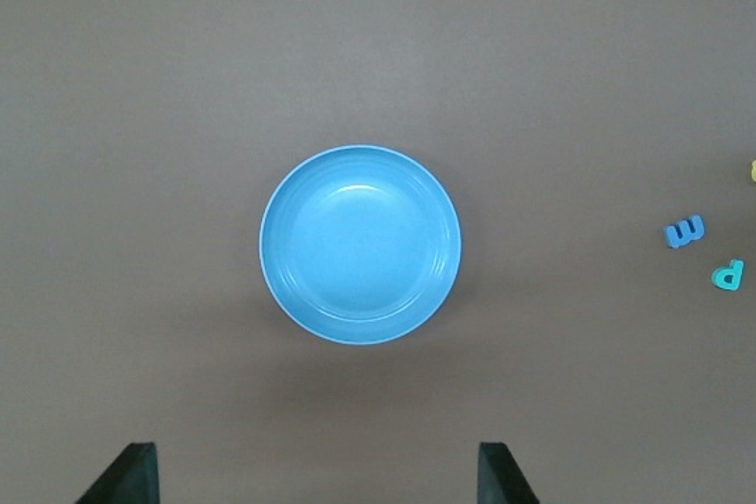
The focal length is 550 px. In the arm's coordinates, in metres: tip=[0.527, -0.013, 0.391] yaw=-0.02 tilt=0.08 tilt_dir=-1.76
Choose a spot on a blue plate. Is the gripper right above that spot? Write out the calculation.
Blue plate: pixel (359, 244)
Going straight down, the gripper lands at: (349, 244)
Error right in the image: about 0.011 m
Error up in the image: about -0.001 m
Image right, in the arm's axes = (cos(yaw), sin(yaw)) = (cos(-0.02), sin(-0.02)) = (1.000, -0.020)
Image up, in the arm's axes = (-sin(yaw), cos(yaw)) = (0.020, 1.000)
Move = error right * image right + error up * image up = 0.011 * (1.000, -0.020) + (-0.001) * (0.020, 1.000) = (0.011, -0.001) m
Target = tip + move = (0.527, -0.013) + (0.011, -0.001) = (0.538, -0.014) m
Distance to move = sqrt(0.011^2 + (-0.001)^2) = 0.011 m
Lined up (within 0.02 m)? 0.011 < 0.02, so yes
